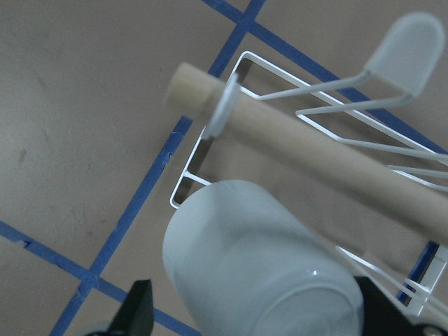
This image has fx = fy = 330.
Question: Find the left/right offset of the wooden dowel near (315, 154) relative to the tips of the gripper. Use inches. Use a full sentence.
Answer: Taken left-right from the claw, the wooden dowel near (315, 154) is located 0.5 in to the right.

